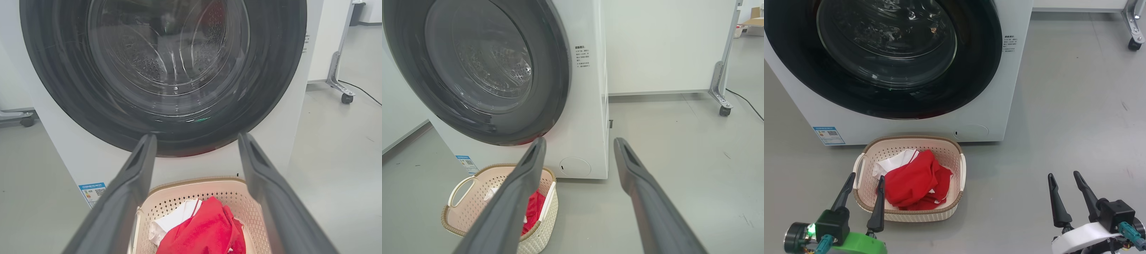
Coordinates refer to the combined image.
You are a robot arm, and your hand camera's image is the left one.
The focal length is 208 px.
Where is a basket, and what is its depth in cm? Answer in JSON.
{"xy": [172, 199], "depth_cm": 49.4}
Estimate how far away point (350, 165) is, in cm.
68.2
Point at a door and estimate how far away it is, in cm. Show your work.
Location: (60, 60)
Edge pixels: (29, 55), (300, 55)
Size in the image = 300 - 29 = 271 px
Physical size ≈ 45.1 cm
Depth = focal length · physical size / size in the image = 208 · 45.1 / 271 = 34.6 cm
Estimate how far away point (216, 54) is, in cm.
42.2
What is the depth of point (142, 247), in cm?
41.1
